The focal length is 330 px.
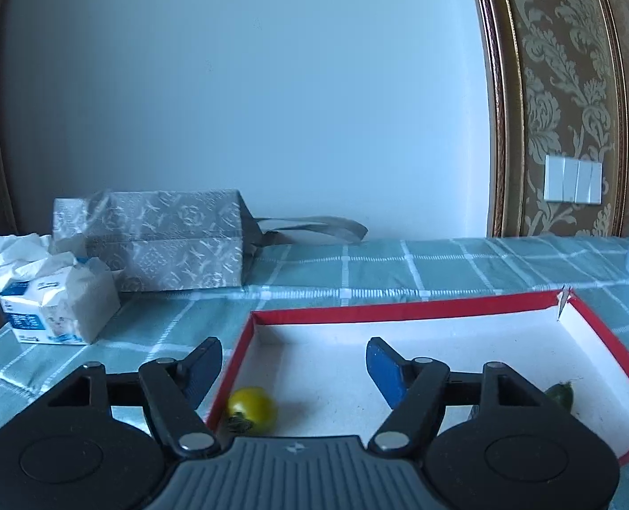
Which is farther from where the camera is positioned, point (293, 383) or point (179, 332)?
point (179, 332)

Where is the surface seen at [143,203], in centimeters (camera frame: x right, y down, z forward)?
(-21.1, -6.5, 37.3)

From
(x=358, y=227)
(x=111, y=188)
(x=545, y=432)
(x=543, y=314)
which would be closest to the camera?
(x=545, y=432)

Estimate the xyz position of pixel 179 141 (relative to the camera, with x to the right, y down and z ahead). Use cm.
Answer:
(-28.4, -24.3, 63.9)

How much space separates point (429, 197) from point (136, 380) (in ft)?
2.137

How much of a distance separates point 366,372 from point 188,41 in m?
0.695

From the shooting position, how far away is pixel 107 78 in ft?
1.919

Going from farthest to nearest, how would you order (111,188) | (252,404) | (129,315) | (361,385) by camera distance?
(111,188) > (129,315) > (361,385) > (252,404)

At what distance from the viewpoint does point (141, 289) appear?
38.1 centimetres

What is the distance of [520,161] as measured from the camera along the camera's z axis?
1.700ft

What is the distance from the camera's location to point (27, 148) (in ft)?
2.104

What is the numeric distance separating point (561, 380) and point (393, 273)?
246 millimetres

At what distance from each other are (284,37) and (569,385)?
2.241 feet

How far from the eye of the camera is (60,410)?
0.181 feet

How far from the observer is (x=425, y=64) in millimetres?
550

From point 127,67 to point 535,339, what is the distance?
86.4 cm

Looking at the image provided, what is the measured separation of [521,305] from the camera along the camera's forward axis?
27.5 centimetres

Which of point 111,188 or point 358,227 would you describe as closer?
point 358,227

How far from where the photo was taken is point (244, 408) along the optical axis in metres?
0.188

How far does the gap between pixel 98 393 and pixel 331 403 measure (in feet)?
0.589

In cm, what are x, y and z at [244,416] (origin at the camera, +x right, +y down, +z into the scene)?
(-4.2, 10.0, 18.6)

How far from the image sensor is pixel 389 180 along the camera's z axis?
2.105ft

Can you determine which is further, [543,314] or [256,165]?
[256,165]
